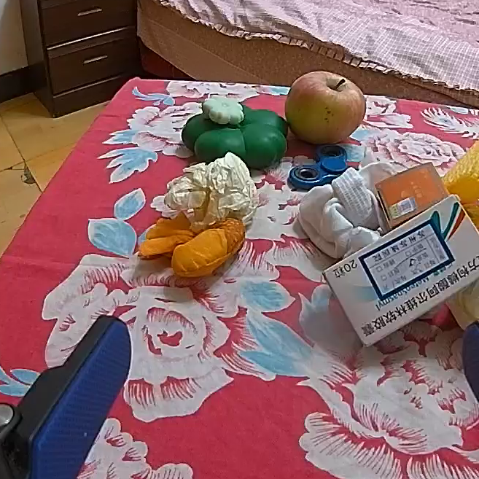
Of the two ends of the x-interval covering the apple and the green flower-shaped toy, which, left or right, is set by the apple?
Right

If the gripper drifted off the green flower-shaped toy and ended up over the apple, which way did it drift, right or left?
Right

